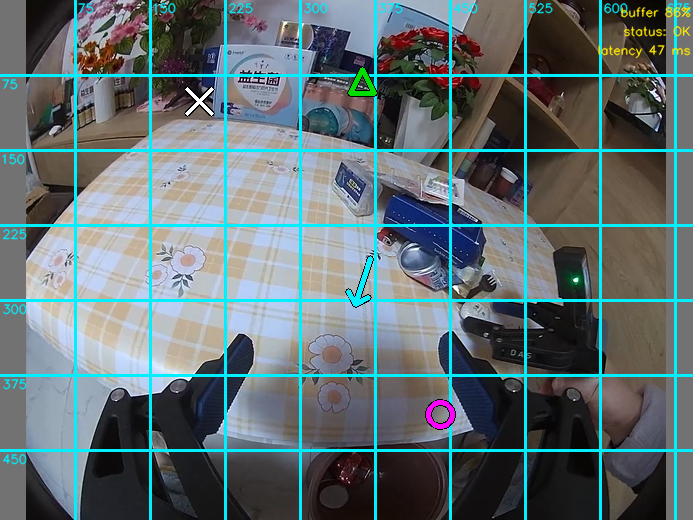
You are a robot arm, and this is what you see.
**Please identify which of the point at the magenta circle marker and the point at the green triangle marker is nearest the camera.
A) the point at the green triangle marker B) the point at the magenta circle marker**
B

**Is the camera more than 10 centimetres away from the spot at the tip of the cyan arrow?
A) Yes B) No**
A

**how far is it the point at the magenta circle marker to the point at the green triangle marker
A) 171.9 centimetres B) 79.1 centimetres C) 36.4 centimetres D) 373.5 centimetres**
B

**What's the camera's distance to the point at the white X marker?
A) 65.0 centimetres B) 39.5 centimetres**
A

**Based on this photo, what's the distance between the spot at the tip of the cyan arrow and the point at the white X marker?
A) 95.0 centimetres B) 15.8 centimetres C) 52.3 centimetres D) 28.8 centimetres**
A

